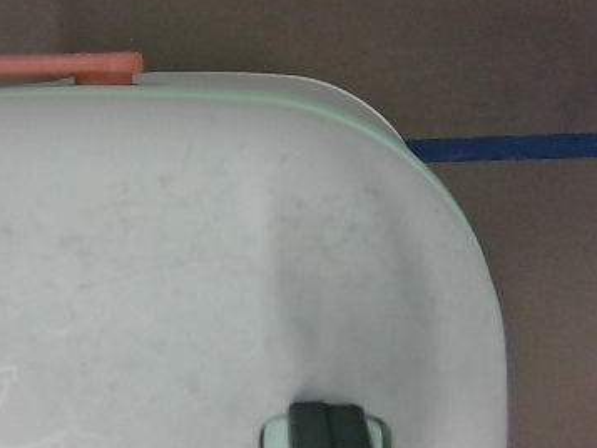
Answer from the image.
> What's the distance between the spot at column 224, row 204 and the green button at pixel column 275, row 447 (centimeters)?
About 5 cm
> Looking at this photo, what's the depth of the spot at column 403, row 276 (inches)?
About 6 in
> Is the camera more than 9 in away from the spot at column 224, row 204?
No
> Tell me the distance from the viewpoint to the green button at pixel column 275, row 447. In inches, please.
About 6 in
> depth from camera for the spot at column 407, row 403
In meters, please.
About 0.16 m
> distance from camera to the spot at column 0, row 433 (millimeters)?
About 158 mm
